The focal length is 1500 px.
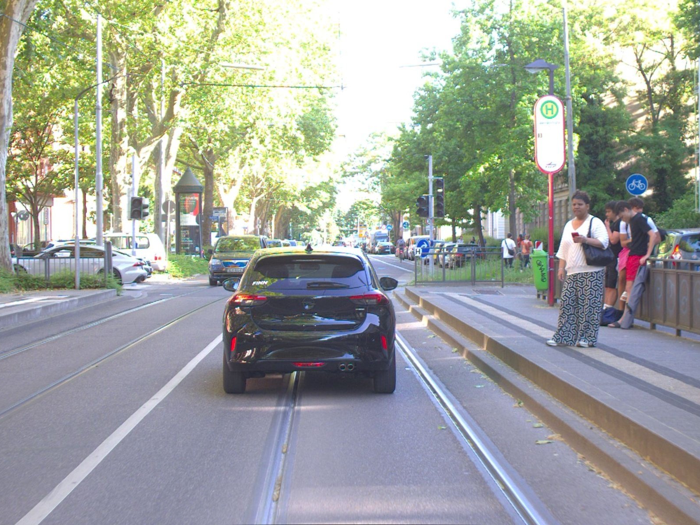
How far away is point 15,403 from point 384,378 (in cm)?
350

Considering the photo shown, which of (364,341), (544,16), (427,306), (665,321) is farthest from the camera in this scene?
(544,16)

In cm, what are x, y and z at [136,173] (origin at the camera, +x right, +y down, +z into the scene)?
(-882, -364, 6192)

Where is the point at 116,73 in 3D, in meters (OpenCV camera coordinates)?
(-9.57, -7.70, 61.39)

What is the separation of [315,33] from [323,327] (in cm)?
4942

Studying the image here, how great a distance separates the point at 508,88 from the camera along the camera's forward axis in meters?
64.5

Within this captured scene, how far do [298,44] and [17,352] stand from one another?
38858 millimetres

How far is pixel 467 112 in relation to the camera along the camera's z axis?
6422cm

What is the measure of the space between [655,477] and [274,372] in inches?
228

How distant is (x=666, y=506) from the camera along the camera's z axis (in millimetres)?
7985

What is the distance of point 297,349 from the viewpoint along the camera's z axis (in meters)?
13.7

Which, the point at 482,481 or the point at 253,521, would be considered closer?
the point at 253,521

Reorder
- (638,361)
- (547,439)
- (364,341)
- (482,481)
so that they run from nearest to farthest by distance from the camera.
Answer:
(482,481) < (547,439) < (364,341) < (638,361)

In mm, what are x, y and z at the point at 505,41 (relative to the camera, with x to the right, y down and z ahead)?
(6441, -9073, 61970)

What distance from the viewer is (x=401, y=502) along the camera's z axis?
8.80 metres

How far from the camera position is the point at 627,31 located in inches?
2906

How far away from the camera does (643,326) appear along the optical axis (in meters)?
20.2

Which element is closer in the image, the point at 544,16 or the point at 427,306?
the point at 427,306

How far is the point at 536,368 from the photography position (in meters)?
14.8

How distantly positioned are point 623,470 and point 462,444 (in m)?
2.33

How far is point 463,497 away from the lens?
29.6 ft

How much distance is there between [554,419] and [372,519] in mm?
4173
